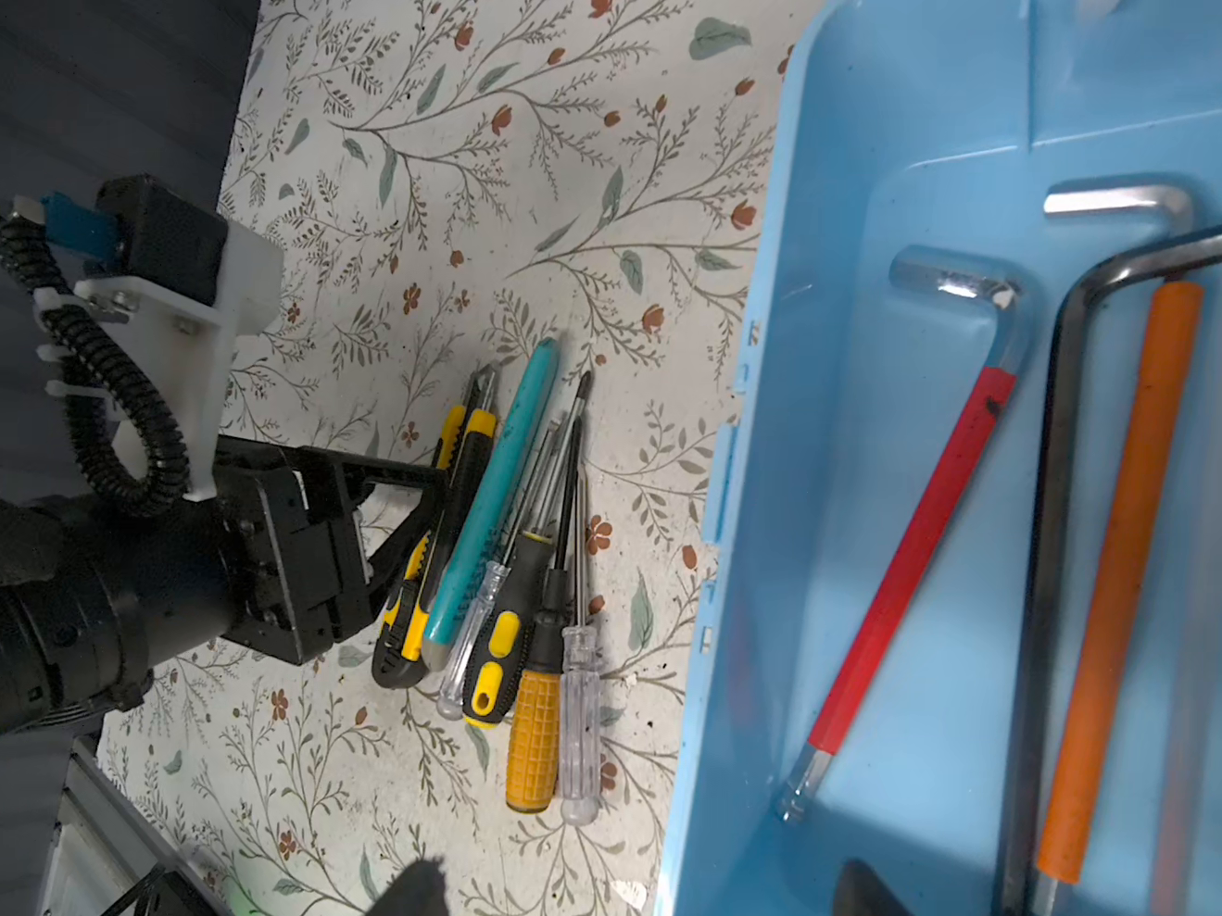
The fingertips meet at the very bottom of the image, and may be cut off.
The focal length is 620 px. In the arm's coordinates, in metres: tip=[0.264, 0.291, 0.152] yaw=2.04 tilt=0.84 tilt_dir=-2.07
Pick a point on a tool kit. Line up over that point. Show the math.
Tool kit: pixel (830, 335)
Going straight down, the gripper lands at: (850, 775)
Offset right in the image: about 0.009 m (as if seen from straight overhead; perspective puts the point's pixel left of the landing spot)
Offset up in the image: about 0.137 m
Image right, in the arm's axes = (cos(yaw), sin(yaw)) = (cos(2.04), sin(2.04)) = (-0.452, 0.892)
Image up, in the arm's axes = (-sin(yaw), cos(yaw)) = (-0.892, -0.452)
Move = offset right * image right + offset up * image up = 0.009 * (-0.452, 0.892) + 0.137 * (-0.892, -0.452) = (-0.126, -0.054) m
Goal = tip + move = (0.264, 0.291) + (-0.126, -0.054) = (0.138, 0.237) m
Length of the move = sqrt((-0.126)^2 + (-0.054)^2) = 0.137 m
Lined up before the move (within 0.02 m)? 0.137 >= 0.02, so no
